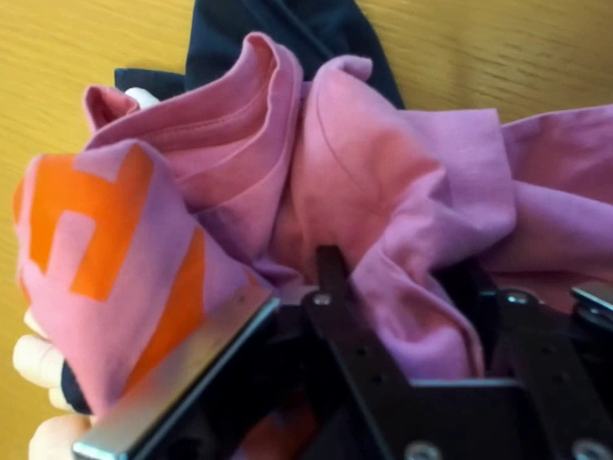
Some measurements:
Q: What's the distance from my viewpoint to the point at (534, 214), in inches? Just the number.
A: 6.1
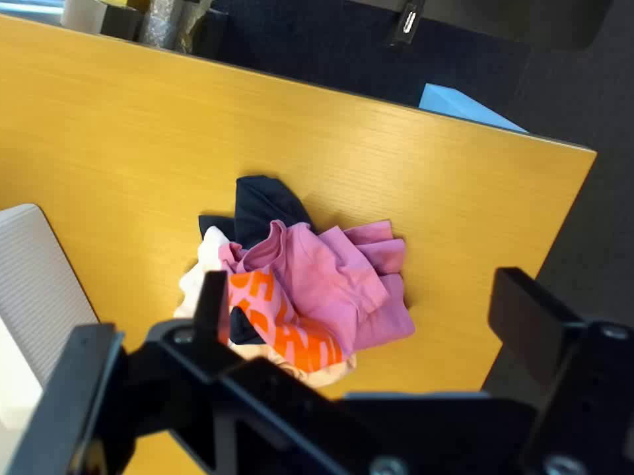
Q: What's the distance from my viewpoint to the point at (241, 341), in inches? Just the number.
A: 23.7
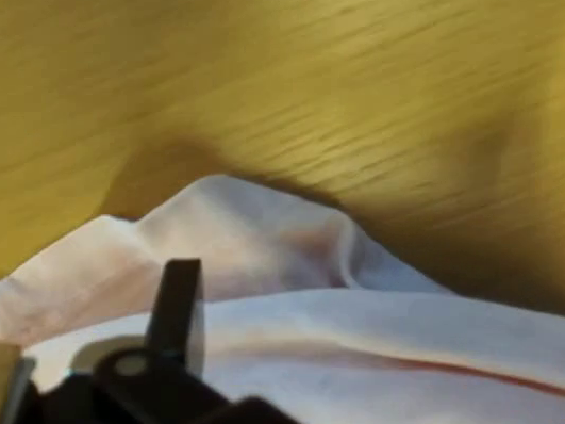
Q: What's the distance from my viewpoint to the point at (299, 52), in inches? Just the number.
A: 7.5
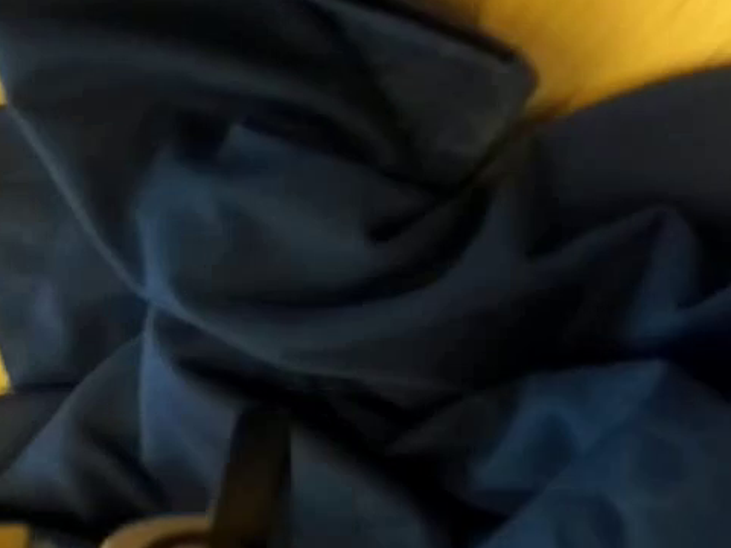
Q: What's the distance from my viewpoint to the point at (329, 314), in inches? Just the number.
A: 10.0
